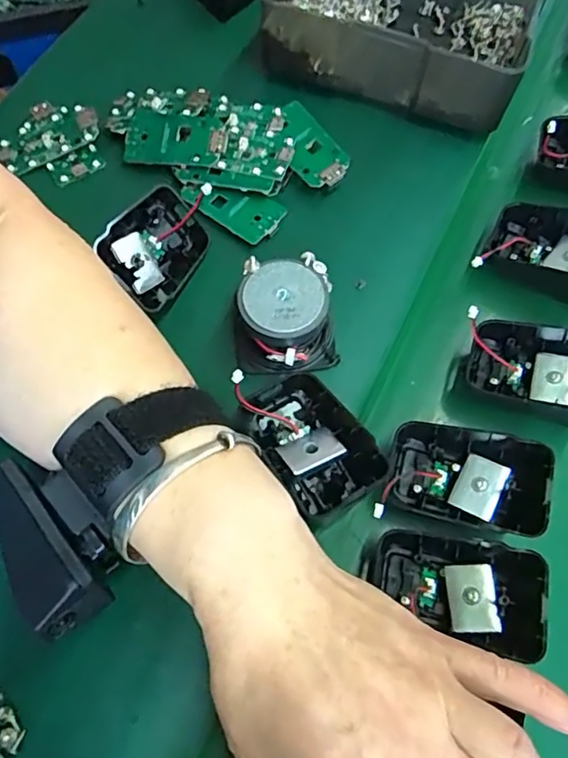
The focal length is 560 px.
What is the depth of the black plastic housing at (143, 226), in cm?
30.4
